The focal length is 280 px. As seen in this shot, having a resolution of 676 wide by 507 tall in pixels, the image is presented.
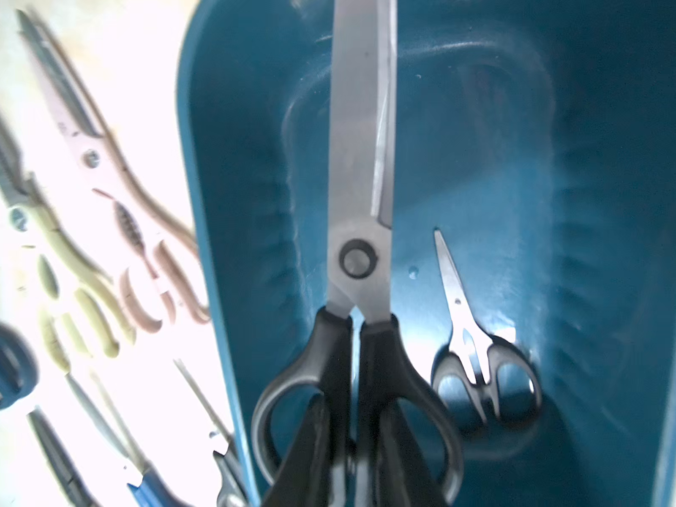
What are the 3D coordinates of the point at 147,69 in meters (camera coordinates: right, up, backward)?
(-0.115, 0.104, -0.170)

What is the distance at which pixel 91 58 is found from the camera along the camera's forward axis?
0.577 ft

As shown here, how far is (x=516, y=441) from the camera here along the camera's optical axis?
169 mm

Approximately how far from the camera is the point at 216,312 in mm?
123

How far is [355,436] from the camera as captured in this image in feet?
0.260

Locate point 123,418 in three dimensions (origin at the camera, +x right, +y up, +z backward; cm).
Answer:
(-18.0, -12.8, -24.0)

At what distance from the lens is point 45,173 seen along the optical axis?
0.201 metres

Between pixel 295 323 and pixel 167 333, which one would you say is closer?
pixel 295 323

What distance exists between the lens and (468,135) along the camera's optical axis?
14.4cm

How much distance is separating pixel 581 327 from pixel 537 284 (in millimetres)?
26

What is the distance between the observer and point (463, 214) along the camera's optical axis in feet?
0.499

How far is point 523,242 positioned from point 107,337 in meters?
0.288

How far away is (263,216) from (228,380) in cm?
7.5

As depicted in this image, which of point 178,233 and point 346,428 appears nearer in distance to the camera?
point 346,428

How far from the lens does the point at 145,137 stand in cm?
18.0

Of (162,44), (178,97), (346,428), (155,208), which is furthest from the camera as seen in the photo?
(155,208)

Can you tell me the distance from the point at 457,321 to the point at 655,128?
0.109 metres
